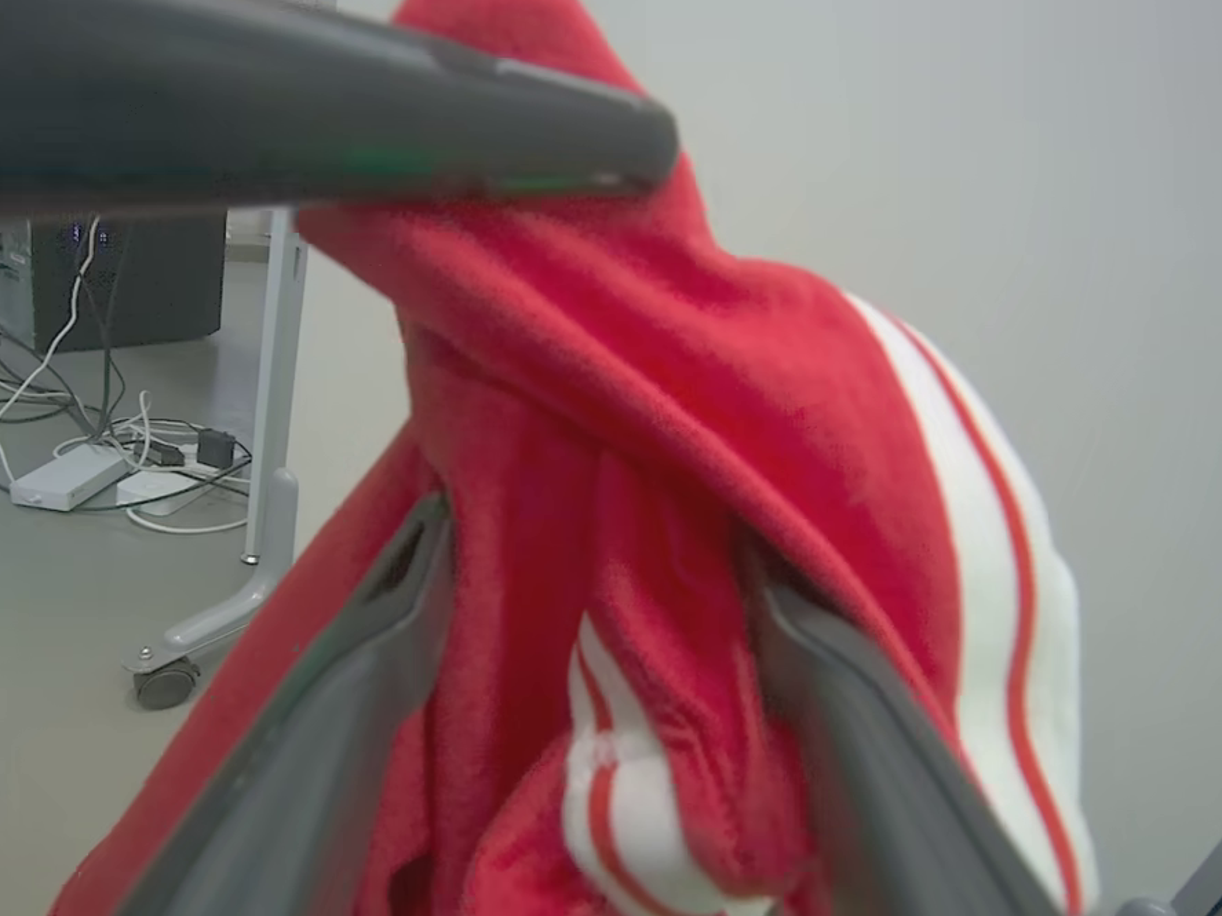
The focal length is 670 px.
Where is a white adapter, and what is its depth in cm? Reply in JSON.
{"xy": [84, 470], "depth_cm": 113.6}
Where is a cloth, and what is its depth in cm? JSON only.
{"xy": [671, 401], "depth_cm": 8.6}
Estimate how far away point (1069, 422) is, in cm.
48.2
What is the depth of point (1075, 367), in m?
0.472
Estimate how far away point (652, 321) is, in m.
0.085
